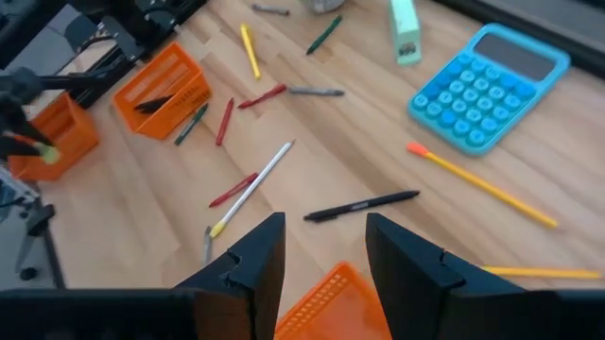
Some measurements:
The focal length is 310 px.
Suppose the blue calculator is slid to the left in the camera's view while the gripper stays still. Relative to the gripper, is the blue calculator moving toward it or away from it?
Toward it.
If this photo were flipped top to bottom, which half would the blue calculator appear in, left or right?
Right.
